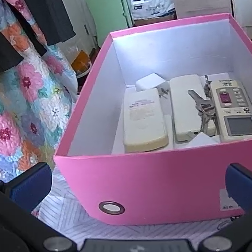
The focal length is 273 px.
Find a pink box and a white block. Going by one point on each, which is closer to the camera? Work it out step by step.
Pink box: pixel (179, 182), depth ≈ 21.0 cm
White block: pixel (150, 82), depth ≈ 44.5 cm
Compare the depths: 21.0 < 44.5
Closer to the camera: pink box
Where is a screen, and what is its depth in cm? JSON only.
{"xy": [242, 126], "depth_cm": 31.5}
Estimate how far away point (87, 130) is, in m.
0.292
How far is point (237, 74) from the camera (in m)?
0.416
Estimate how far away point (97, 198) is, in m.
0.237
